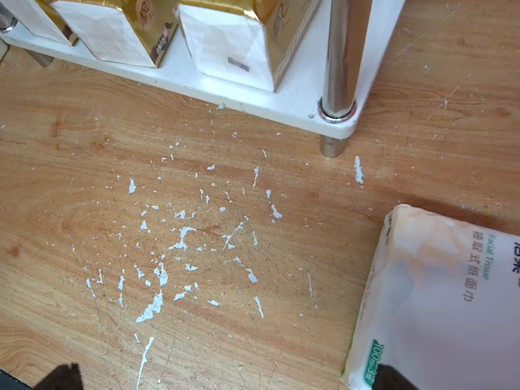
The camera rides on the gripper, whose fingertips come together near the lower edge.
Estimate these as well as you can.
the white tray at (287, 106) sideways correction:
Right by 48 millimetres
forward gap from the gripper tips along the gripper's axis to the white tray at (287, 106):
212 millimetres
